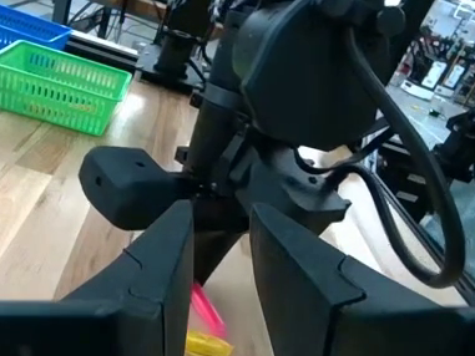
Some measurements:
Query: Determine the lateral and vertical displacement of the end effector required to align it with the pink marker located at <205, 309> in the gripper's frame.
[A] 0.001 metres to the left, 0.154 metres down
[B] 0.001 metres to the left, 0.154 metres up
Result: A
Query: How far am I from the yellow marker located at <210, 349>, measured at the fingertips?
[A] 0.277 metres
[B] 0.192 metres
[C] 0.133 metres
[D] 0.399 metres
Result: B
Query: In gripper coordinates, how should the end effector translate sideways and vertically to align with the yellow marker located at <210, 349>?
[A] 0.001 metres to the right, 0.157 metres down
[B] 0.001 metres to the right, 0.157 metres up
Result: A
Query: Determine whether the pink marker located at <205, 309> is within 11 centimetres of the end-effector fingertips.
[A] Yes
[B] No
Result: B
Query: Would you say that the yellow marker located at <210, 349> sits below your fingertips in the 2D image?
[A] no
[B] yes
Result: B
